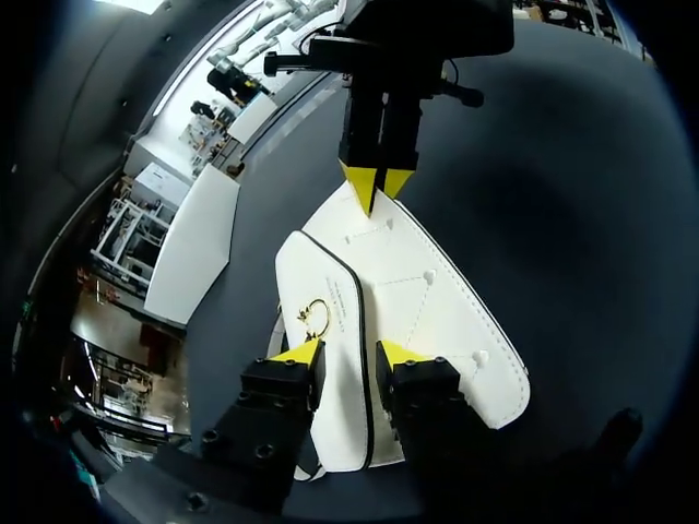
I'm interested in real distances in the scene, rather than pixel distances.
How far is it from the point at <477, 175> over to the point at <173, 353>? 4870 mm
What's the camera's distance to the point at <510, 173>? 162 mm
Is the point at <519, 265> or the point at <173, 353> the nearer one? the point at <519, 265>
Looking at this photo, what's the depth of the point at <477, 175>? 184 mm
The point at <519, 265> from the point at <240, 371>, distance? 354 mm
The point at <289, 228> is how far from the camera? 347 mm
